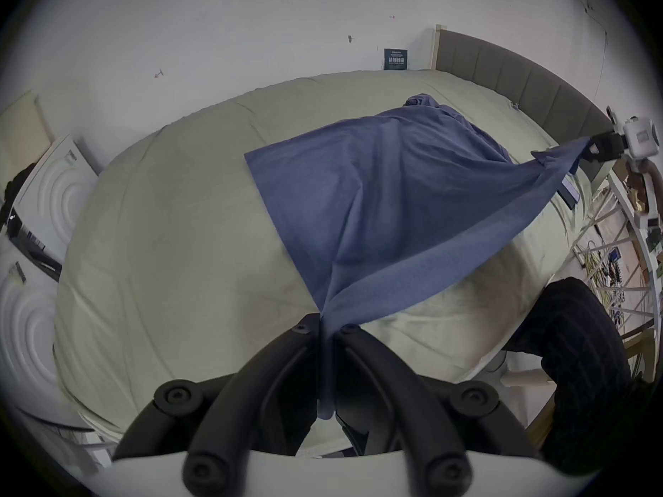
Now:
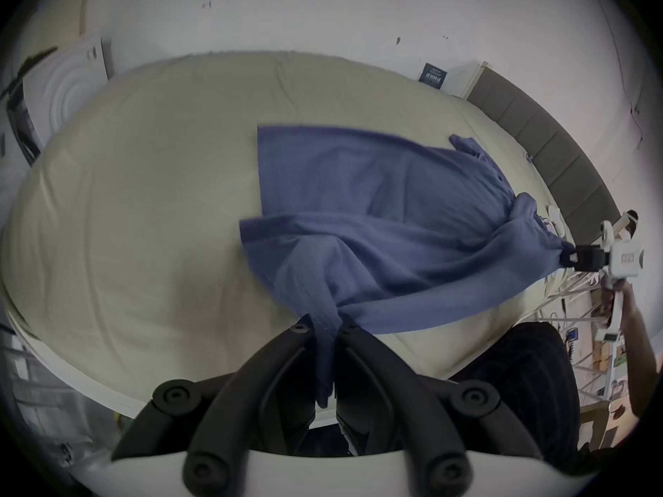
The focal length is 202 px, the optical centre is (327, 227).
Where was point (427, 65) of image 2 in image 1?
[386, 50]
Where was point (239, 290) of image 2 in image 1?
hidden
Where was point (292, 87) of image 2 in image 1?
[274, 138]
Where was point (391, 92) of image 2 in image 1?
[365, 100]
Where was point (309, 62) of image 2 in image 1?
[277, 99]
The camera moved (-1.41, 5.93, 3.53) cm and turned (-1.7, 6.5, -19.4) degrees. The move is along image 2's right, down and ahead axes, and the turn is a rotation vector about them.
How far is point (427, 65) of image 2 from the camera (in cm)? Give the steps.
In image 1: (386, 50)
Lens distortion: too large to triangulate
Depth ≈ 84.2 cm
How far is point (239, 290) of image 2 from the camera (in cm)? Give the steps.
In image 1: hidden, so can't triangulate
Depth ≈ 15.5 cm
